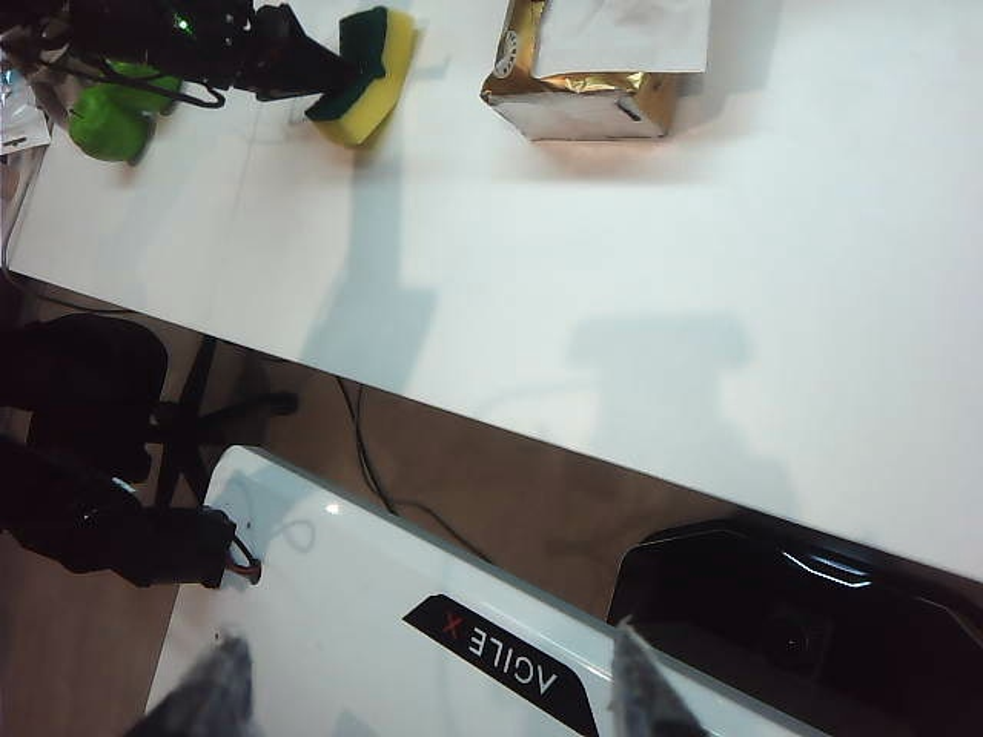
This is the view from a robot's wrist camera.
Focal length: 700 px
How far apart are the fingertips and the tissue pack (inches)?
About 13.0 in.
